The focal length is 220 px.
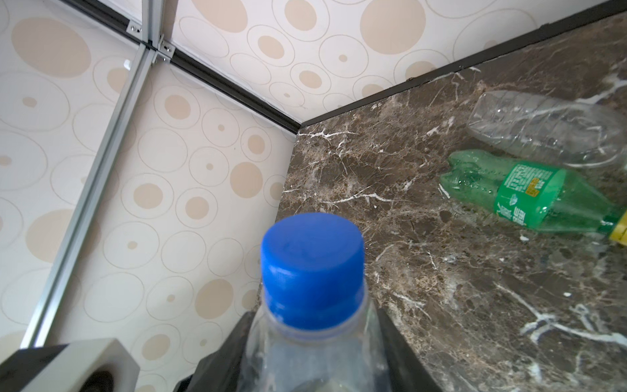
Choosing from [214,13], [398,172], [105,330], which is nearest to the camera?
[398,172]

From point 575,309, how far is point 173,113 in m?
0.77

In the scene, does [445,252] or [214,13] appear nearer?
[445,252]

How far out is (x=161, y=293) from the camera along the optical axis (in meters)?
0.57

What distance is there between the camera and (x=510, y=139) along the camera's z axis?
25.2 centimetres

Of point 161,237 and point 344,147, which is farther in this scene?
point 161,237

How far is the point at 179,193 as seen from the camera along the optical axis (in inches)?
23.22

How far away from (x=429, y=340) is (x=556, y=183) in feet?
0.72

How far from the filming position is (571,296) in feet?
0.69

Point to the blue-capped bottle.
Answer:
(313, 267)

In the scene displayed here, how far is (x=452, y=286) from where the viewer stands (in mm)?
288

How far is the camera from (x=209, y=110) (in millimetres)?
631

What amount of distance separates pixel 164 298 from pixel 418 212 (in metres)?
0.63

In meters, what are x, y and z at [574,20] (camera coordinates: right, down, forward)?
(0.326, -0.205, 0.275)

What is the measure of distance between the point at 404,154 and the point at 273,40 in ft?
1.13

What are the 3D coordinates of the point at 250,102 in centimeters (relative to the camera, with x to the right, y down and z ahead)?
(-18.7, -26.3, 66.9)

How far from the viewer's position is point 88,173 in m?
0.47

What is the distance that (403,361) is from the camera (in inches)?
2.56
